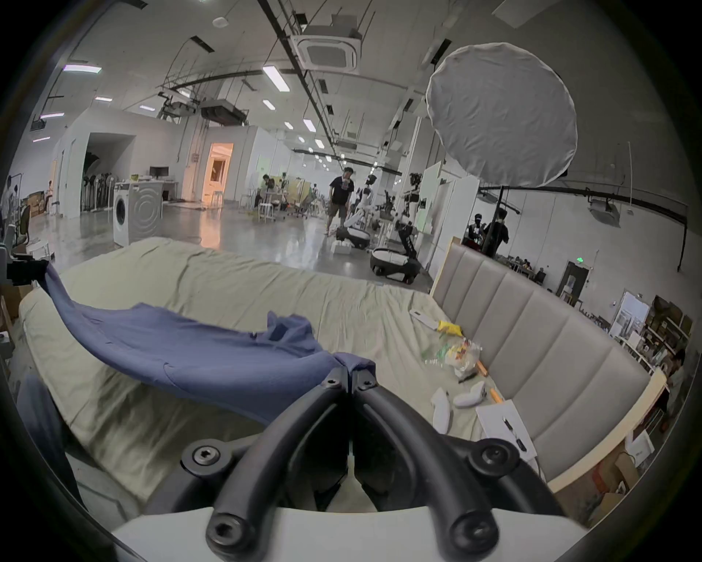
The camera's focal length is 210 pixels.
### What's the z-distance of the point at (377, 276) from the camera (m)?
It's roughly 2.883 m from the lens.

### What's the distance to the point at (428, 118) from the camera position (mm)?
Depth: 4649 mm.

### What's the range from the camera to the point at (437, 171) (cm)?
The camera is 328.8 cm from the point at (437, 171).

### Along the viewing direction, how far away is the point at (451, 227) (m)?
Around 2.849 m.

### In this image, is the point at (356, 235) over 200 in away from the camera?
nope

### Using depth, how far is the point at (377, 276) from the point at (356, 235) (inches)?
The distance is about 56.8 in.

